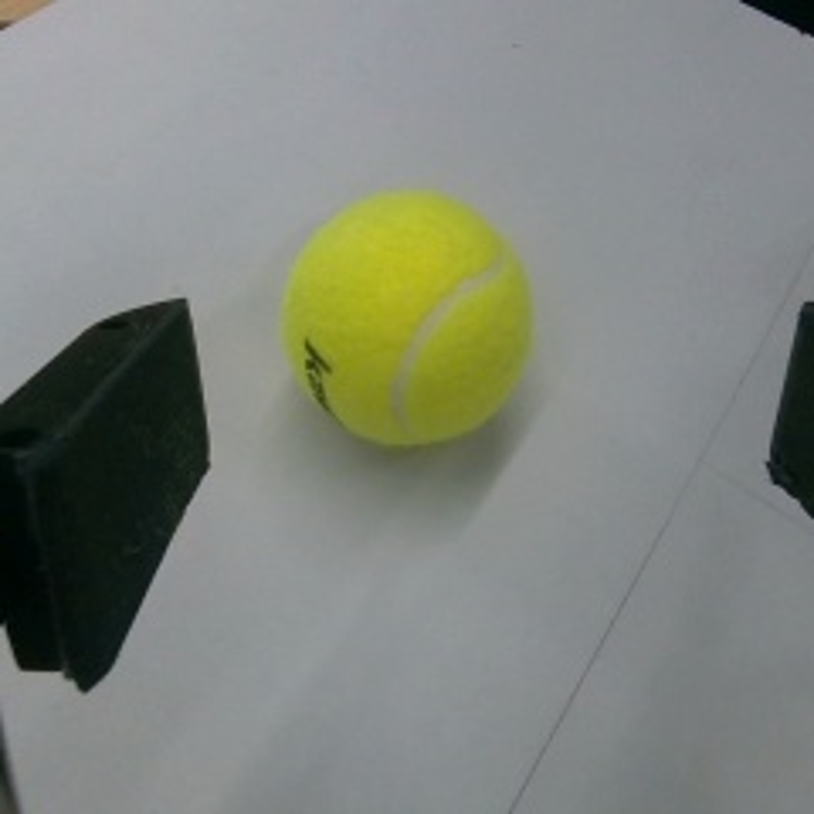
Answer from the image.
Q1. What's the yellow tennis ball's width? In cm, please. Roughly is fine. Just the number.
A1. 6

